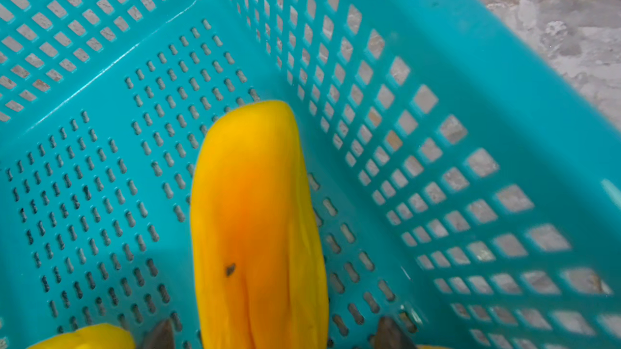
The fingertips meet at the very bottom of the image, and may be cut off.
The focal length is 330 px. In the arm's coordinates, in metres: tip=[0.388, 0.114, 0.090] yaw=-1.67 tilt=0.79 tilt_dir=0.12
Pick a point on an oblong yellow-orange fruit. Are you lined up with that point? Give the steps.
Oblong yellow-orange fruit: pixel (257, 250)
Spot straight below the gripper: (284, 319)
Offset right in the picture ~ -0.010 m
Offset up in the picture ~ 0.023 m
Picture right, in the arm's axes = (cos(yaw), sin(yaw)) = (cos(-1.67), sin(-1.67)) = (-0.099, -0.995)
Picture up, in the arm's axes = (-sin(yaw), cos(yaw)) = (0.995, -0.099)
Move = offset right * picture right + offset up * picture up = -0.010 * (-0.099, -0.995) + 0.023 * (0.995, -0.099) = (0.024, 0.008) m
Target = tip + move = (0.388, 0.114) + (0.024, 0.008) = (0.412, 0.122) m
Length of the move = sqrt(0.024**2 + 0.008**2) = 0.025 m
Lined up (within 0.02 m)? 0.025 >= 0.02, so no
